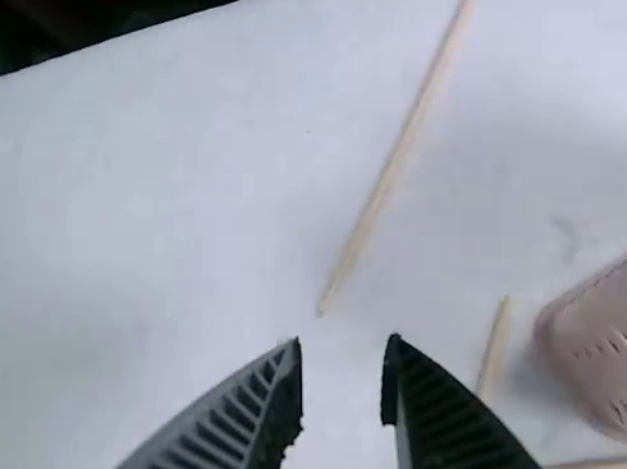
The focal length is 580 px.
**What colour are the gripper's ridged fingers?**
Black or dark grey

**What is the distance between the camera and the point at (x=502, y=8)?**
~314 mm

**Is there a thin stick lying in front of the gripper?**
Yes, a thin stick is lying in front of the gripper.

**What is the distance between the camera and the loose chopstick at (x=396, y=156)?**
~300 mm

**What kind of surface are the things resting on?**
They are resting on a plain, pale, smooth surface.

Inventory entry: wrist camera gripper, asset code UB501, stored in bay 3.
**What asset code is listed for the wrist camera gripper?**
The asset code listed is UB501.

